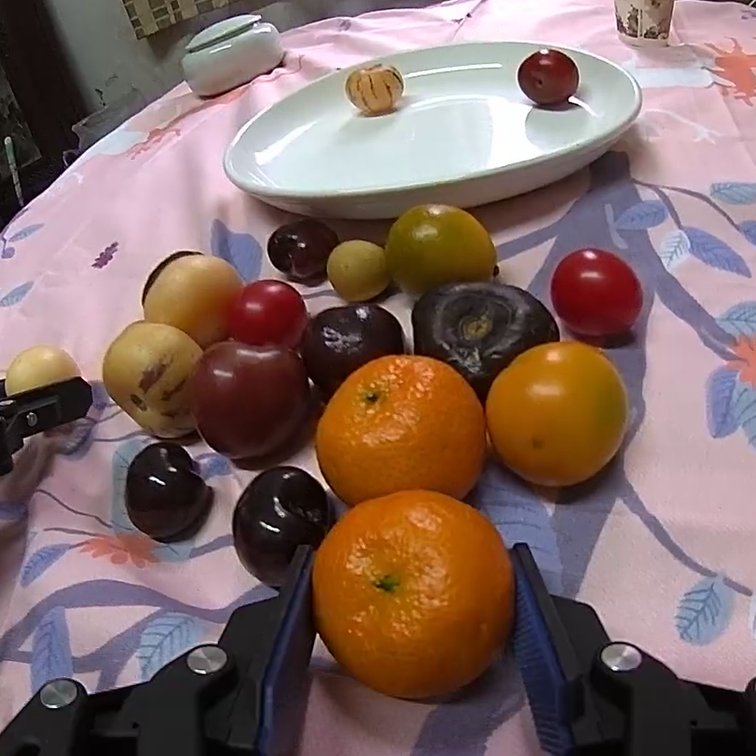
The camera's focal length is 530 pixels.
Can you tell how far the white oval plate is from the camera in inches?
11.1 in.

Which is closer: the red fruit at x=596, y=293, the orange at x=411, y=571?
The orange.

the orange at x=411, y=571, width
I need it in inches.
1.6 in.

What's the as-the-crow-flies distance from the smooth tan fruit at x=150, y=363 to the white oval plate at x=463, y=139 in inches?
8.9 in.

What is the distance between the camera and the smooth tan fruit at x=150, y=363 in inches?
6.4 in.

